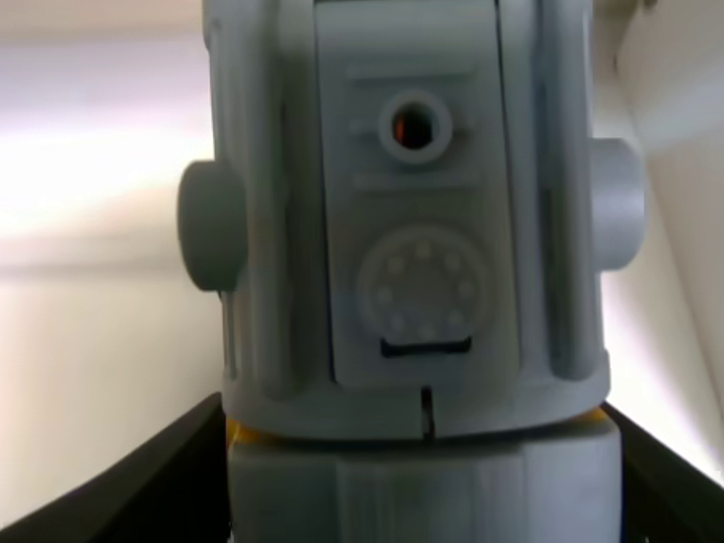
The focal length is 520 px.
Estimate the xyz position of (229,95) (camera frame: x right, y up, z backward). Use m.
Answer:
(-0.017, 0.023, -0.070)

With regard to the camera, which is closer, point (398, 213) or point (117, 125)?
point (398, 213)

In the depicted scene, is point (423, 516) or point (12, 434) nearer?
point (423, 516)

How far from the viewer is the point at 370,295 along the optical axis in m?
0.063

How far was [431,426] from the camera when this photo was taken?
0.065 metres

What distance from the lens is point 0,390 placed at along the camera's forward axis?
154 mm

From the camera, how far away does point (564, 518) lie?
6.3cm

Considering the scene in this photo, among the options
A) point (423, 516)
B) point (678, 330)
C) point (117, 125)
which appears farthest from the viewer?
point (117, 125)

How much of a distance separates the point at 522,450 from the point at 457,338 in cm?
1.6

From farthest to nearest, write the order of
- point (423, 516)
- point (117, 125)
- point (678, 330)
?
point (117, 125), point (678, 330), point (423, 516)

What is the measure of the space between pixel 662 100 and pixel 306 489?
0.171 meters

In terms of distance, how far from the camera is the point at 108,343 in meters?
0.158

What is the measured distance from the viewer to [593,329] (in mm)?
64

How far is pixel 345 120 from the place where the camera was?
0.217 feet

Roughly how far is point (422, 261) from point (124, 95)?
187 mm

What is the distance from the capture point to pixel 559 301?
6.5 centimetres

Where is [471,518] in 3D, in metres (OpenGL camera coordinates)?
(0.013, -0.030, -0.062)

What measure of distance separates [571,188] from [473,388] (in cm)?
2.8

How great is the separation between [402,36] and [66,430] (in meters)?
0.141

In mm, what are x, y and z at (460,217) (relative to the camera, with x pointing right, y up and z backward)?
(12, 7, -64)

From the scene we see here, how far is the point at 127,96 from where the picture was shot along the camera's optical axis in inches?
8.07

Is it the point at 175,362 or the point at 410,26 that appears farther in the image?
the point at 175,362

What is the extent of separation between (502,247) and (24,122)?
0.688 ft
